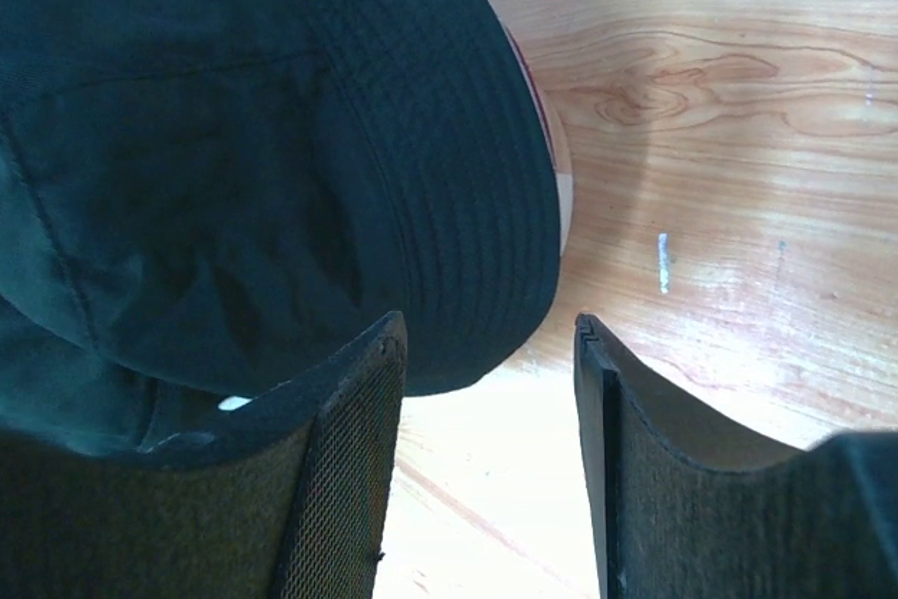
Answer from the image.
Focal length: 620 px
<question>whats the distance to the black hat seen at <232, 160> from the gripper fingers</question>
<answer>3.5 inches</answer>
